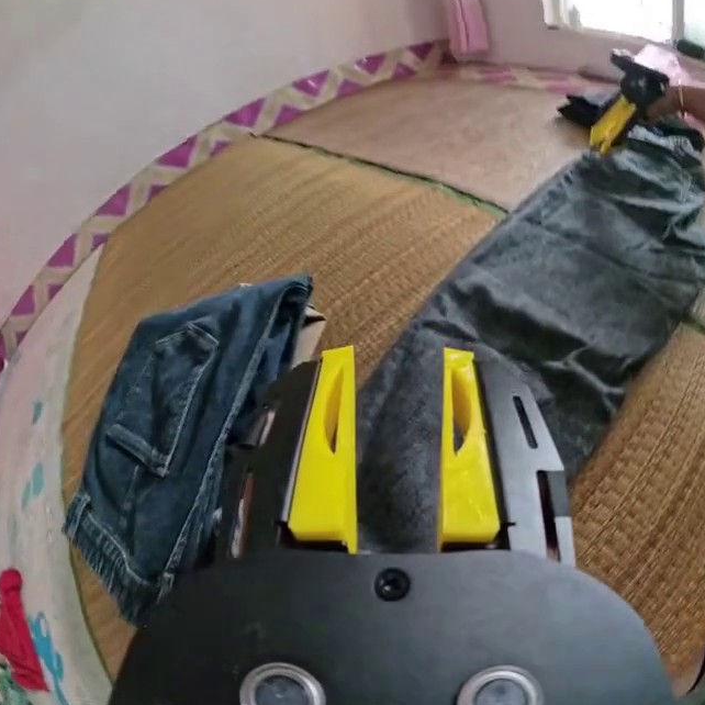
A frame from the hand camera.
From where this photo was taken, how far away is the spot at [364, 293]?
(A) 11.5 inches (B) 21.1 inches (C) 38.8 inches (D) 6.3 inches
(B) 21.1 inches
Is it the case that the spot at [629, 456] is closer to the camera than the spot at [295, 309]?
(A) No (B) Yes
(B) Yes
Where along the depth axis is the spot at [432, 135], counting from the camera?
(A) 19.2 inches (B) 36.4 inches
(B) 36.4 inches
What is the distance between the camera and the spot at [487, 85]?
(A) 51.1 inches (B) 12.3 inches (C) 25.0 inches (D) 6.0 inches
(A) 51.1 inches
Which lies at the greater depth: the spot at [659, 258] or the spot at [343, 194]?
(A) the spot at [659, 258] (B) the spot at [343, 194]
(B) the spot at [343, 194]
